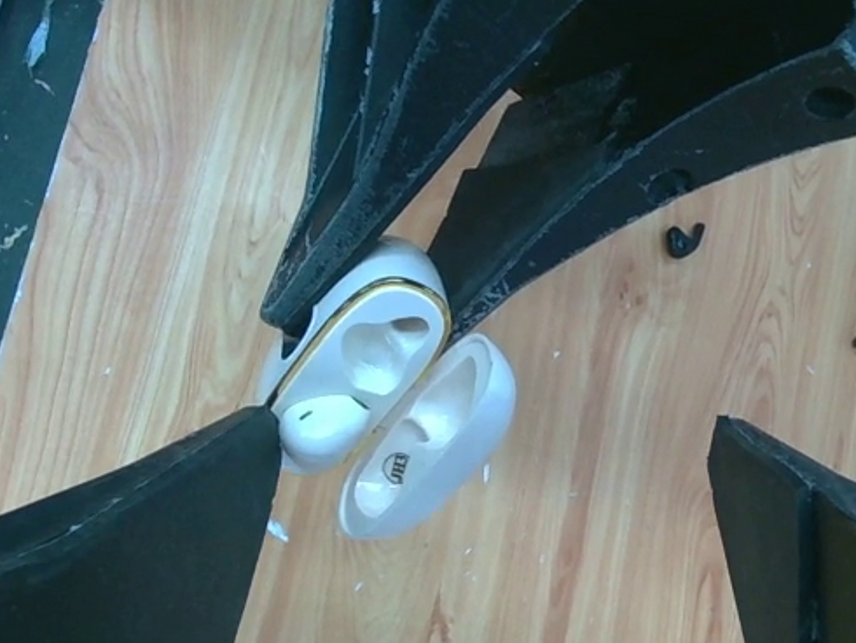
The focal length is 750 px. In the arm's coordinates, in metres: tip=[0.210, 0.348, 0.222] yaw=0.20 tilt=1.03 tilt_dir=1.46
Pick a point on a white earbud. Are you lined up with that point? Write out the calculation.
White earbud: at (325, 421)
Going straight down, the gripper lands at: (491, 430)
Gap right in the image ≈ -0.030 m
Gap up in the image ≈ 0.002 m
Image right, in the arm's axes = (cos(yaw), sin(yaw)) = (cos(0.20), sin(0.20)) = (0.980, 0.199)
Image up, in the arm's axes = (-sin(yaw), cos(yaw)) = (-0.199, 0.980)
Move = gap right · image right + gap up · image up = -0.030 · (0.980, 0.199) + 0.002 · (-0.199, 0.980) = (-0.030, -0.004) m
New position = tip + move = (0.210, 0.348) + (-0.030, -0.004) = (0.180, 0.344) m
Distance to move = √((-0.030)² + (-0.004)²) = 0.030 m
Lined up (within 0.02 m)? 0.030 ≥ 0.02, so no
